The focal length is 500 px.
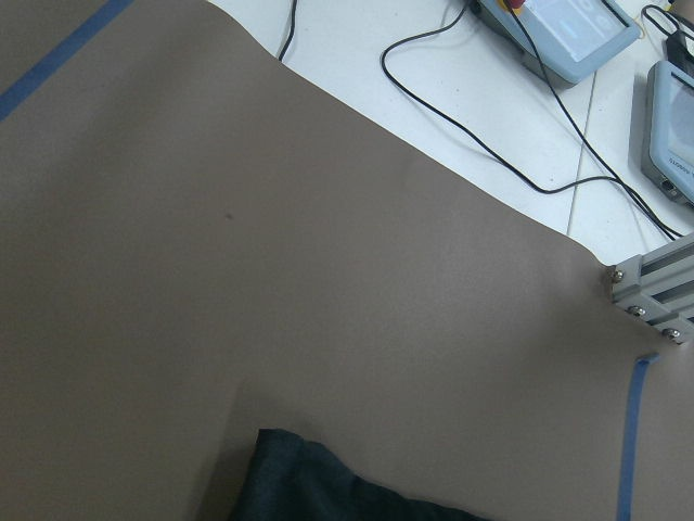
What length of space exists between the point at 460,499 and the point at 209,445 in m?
0.129

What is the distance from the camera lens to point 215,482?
217mm

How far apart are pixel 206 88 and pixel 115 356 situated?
161mm

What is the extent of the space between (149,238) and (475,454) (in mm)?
202

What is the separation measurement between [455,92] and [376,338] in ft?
1.203

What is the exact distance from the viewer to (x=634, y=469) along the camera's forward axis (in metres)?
0.306

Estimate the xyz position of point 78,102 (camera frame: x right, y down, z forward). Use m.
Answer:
(-0.139, -0.083, 0.260)

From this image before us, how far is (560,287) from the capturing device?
0.338 metres

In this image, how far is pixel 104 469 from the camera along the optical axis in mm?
204

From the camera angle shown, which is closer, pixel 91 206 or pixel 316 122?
pixel 91 206

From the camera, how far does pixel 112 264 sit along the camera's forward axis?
0.774 ft

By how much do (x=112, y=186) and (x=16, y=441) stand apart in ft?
0.398

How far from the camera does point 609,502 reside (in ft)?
0.953

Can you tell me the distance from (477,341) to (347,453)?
105 millimetres

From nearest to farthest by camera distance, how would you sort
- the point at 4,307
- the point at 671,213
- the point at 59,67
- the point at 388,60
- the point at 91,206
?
the point at 4,307 < the point at 91,206 < the point at 59,67 < the point at 388,60 < the point at 671,213

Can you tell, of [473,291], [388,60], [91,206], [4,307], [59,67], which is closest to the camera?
[4,307]

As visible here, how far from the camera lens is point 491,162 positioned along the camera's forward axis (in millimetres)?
523

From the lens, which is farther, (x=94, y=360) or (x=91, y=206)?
(x=91, y=206)

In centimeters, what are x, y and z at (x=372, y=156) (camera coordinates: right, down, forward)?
(1.6, -6.8, 32.2)

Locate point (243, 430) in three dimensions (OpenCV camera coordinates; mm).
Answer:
(-47, 76, 230)

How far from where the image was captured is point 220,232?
0.863 ft

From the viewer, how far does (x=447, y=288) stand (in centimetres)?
30.5

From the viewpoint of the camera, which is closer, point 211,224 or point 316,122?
point 211,224
